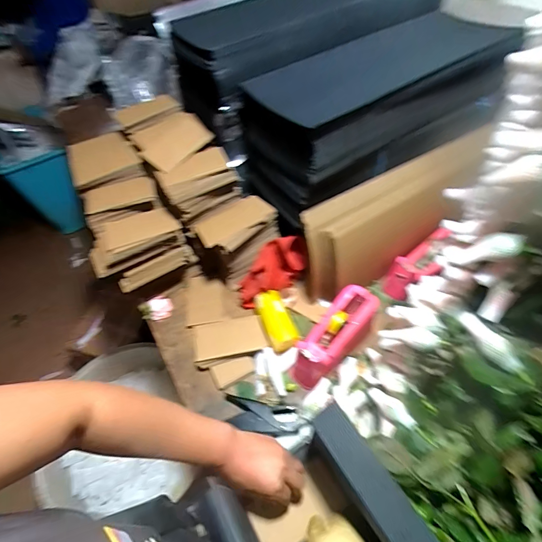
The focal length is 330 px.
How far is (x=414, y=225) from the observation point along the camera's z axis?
0.686m

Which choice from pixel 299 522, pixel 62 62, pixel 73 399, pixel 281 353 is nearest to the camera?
pixel 73 399

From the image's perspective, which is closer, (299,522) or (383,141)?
(299,522)

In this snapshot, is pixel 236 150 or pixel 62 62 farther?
pixel 62 62

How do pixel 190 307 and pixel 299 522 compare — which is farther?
pixel 190 307

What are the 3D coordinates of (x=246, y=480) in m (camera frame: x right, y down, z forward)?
(-0.034, 0.288, 0.456)

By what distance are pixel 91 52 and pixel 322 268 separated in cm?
156.7

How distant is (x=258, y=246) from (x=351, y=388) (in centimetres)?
35.7

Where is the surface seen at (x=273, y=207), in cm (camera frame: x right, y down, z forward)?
(0.5, -13.8, 72.0)

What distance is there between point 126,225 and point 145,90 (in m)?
0.538

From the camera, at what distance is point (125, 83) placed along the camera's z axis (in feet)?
3.291

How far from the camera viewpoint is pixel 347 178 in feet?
2.052

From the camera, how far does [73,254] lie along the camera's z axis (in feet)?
6.749

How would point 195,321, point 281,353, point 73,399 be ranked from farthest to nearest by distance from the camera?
point 195,321 → point 281,353 → point 73,399

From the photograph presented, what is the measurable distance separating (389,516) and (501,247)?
33.5 cm

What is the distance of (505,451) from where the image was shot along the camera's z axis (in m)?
0.420

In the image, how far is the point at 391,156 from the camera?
25.67 inches

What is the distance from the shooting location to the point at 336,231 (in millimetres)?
600

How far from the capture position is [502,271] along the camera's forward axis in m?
0.425

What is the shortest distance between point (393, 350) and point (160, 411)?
1.267ft

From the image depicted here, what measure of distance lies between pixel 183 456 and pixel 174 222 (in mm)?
457

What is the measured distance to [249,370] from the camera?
67.3cm

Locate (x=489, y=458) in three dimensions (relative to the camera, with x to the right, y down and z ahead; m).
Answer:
(0.280, 0.240, 0.425)
